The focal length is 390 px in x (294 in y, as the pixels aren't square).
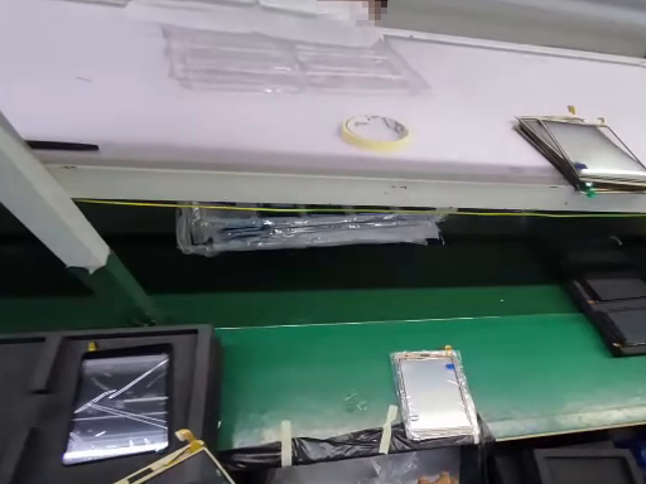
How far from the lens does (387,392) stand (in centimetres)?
69.2

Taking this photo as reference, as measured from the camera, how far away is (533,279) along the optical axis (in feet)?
4.522

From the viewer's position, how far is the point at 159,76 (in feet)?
1.972

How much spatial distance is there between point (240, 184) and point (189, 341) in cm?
35.1

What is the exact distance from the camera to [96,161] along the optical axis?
47.5 cm

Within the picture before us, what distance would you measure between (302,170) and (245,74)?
273 millimetres

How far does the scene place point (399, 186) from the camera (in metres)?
0.494

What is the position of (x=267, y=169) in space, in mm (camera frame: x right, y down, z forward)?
(-59, -104, 492)

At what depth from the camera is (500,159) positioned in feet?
1.732

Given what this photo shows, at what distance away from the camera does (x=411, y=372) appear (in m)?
0.716

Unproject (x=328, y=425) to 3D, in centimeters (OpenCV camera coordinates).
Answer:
(0.4, 42.9, 63.3)

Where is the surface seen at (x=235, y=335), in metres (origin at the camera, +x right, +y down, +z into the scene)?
(-0.181, 0.254, 0.809)

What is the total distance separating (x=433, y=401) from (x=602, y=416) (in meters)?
0.359

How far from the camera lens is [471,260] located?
53.55 inches

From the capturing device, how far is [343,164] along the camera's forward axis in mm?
500
